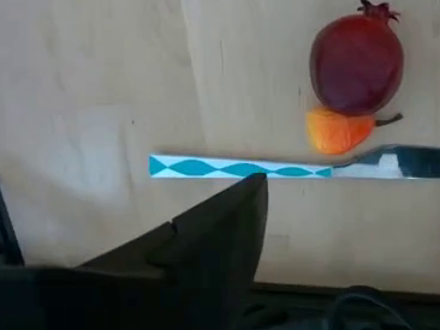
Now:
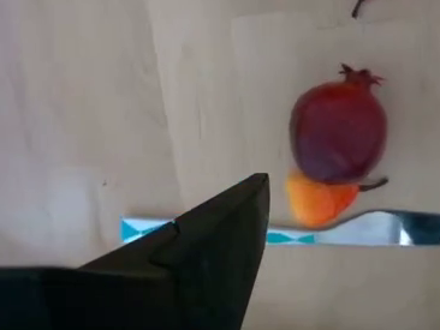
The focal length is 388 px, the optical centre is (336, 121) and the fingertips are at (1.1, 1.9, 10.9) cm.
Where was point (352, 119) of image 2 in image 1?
[371, 51]
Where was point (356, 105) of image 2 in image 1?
[374, 38]
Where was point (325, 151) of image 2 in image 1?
[344, 83]
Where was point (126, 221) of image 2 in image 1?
[154, 157]
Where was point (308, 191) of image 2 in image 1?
[327, 122]
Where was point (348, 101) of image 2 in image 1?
[366, 34]
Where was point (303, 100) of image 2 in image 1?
[323, 33]
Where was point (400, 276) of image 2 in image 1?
[414, 211]
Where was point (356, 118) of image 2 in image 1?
[374, 50]
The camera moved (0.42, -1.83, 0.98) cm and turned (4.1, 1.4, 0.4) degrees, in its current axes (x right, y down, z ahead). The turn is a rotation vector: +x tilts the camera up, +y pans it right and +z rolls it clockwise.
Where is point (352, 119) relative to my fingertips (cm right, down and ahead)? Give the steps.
Same point in image 1: (371, 51)
Lens distortion: small
With the camera's turn undone = (371, 51) rotated by (-4.1, -1.4, -0.4) degrees = (361, 79)
Parallax in y = 79 - 119 = -40 px
Pixels from centre = 79 - 121 = -42 px
Depth = (focal length · move down - pixels from centre · move ahead) / parallax = (388 · (-1.83) - (-42) · 0.98) / (-40) = (-710.04 - (-41.16)) / (-40) = -668.88 / (-40) = 16.7 cm
Right of the camera = (x - centre x) · depth / focal length = (352 - 336) · 16.7 / 388 = 0.7 cm
Down from the camera = (y - centre y) · depth / focal length = (119 - 121) · 16.7 / 388 = -0.1 cm
Offset = (right, down, depth) - fingertips = (0.7, -0.1, 16.7) - (1.1, 1.9, 10.9) = (-0.4, -2.0, 5.8) cm
Would the fingertips close on that exact spot? no
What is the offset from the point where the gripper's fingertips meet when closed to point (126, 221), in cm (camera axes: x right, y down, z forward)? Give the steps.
Same point in image 1: (154, 157)
Lens distortion: small
With the camera's turn undone = (154, 157) rotated by (-4.1, -1.4, -0.4) degrees = (141, 187)
Parallax in y = 187 - 221 = -34 px
Pixels from centre = 187 - 121 = 66 px
Depth = (focal length · move down - pixels from centre · move ahead) / parallax = (388 · (-1.83) - 66 · 0.98) / (-34) = (-710.04 - 64.68) / (-34) = -774.72 / (-34) = 22.8 cm
Right of the camera ≈ -12.5 cm
Down from the camera ≈ 6.0 cm
Offset = (right, down, depth) - fingertips = (-12.5, 6.0, 22.8) - (1.1, 1.9, 10.9) = (-13.6, 4.1, 11.9) cm
Would the fingertips close on that exact spot? no
